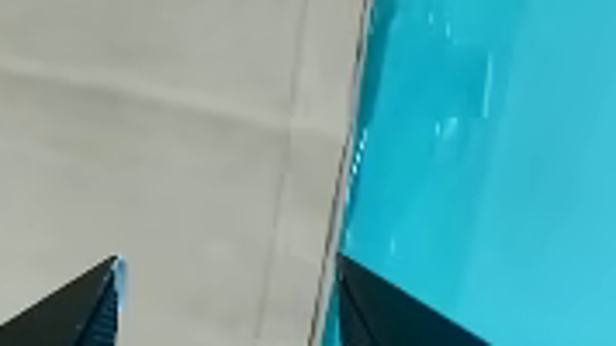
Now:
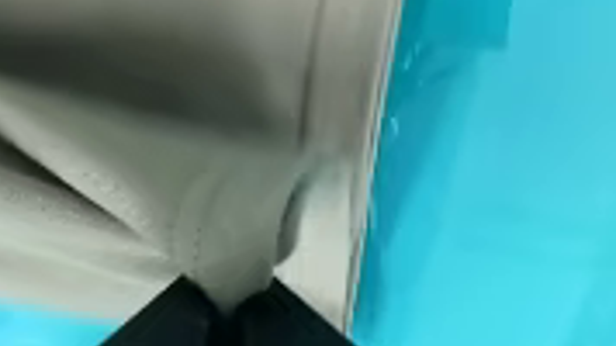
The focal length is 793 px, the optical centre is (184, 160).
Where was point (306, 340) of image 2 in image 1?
on the gripper
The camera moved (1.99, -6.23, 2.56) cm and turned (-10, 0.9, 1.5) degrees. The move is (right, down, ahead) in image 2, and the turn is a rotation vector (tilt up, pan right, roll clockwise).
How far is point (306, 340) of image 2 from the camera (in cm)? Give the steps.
In image 1: it moves with the camera, so can't triangulate
Depth ≈ 12.4 cm
